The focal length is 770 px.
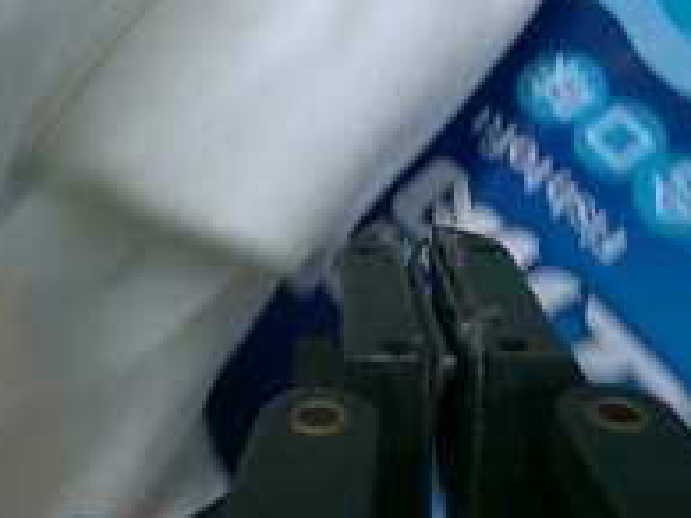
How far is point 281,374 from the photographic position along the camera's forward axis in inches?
5.60

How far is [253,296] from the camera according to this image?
14.3 centimetres

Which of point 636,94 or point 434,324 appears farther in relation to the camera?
point 636,94

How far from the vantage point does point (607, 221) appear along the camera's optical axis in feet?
0.47

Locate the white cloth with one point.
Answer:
(193,79)

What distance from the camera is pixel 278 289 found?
14.4cm

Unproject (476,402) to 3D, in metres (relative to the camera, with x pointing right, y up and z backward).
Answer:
(0.013, -0.015, -0.079)

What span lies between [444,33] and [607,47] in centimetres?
3.4

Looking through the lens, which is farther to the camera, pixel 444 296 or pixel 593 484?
pixel 444 296

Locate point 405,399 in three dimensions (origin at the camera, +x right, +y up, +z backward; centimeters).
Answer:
(0.6, -1.4, -7.9)

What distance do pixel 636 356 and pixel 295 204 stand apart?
0.220 ft

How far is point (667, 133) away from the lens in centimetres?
14.5

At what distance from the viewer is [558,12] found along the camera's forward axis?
15.5 cm

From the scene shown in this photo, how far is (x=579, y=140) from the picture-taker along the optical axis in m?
0.15

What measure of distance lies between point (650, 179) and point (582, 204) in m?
0.01

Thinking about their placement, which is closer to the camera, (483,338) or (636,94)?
(483,338)

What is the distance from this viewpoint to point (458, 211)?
0.482 feet
